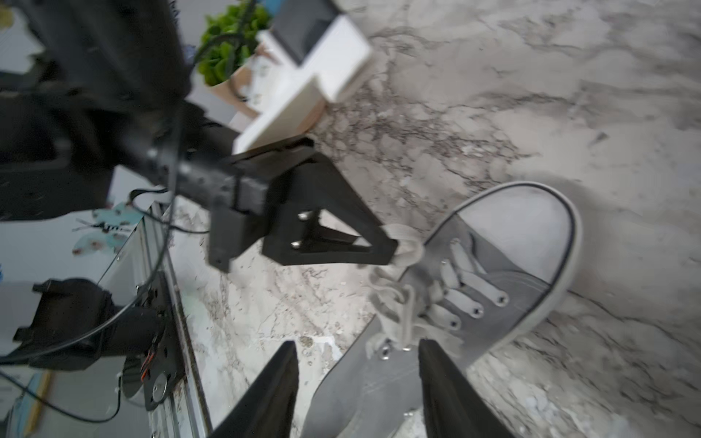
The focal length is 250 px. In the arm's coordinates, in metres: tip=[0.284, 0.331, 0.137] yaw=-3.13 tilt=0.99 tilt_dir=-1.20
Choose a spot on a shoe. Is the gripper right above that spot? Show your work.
Shoe: pixel (485, 280)
Where the gripper would land: (409, 351)
Offset right in the image ≈ 0.051 m
Offset up in the image ≈ 0.039 m
Image right, in the arm's axes = (cos(yaw), sin(yaw)) = (cos(-3.13), sin(-3.13)) = (-1.000, -0.012)
Image up, in the arm's axes = (-sin(yaw), cos(yaw)) = (0.012, -1.000)
Move = offset right × image right + offset up × image up = 0.051 × (-1.000, -0.012) + 0.039 × (0.012, -1.000) = (-0.051, -0.040) m
New position = tip + move = (0.284, 0.331) + (-0.051, -0.040) = (0.233, 0.291) m
Distance to move = √((-0.051)² + (-0.040)²) = 0.065 m
Lined up (within 0.02 m)? 0.065 ≥ 0.02, so no
